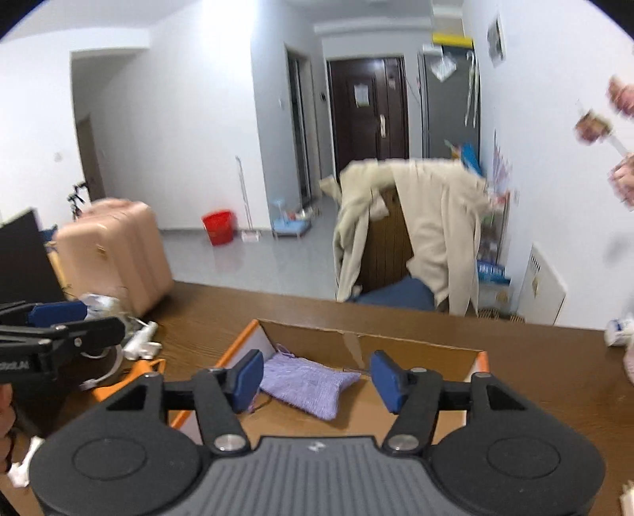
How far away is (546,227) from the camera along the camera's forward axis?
3.103 ft

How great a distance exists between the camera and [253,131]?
233.9 centimetres

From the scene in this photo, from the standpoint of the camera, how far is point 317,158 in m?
3.787

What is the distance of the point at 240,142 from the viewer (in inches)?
95.62

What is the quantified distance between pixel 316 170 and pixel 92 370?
152.10 inches

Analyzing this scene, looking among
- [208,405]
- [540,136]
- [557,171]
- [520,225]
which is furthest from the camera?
[520,225]

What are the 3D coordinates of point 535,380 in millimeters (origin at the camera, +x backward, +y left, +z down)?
(-347, -333, 143)

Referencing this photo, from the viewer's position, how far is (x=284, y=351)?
443mm

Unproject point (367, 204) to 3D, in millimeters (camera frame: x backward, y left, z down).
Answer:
(-948, -161, -275)

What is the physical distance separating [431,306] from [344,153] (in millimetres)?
3973

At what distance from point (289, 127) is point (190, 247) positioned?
1.708 meters

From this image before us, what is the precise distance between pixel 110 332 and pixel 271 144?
2.775 meters

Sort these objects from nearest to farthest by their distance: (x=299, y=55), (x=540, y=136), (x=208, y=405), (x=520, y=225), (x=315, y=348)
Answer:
(x=208, y=405), (x=315, y=348), (x=540, y=136), (x=520, y=225), (x=299, y=55)

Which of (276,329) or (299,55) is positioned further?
(299,55)

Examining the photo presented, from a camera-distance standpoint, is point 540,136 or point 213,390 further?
point 540,136

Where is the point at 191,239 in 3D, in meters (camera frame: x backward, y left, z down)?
(-3.092, 1.431, -0.532)

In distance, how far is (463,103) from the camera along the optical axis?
2025 mm

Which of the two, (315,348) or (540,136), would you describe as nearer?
(315,348)

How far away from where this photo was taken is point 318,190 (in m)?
3.997

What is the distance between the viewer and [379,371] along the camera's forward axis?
11.1 cm

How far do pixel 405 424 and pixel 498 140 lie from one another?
7.290ft

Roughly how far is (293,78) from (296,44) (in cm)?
48.6

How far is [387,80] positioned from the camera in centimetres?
340.9
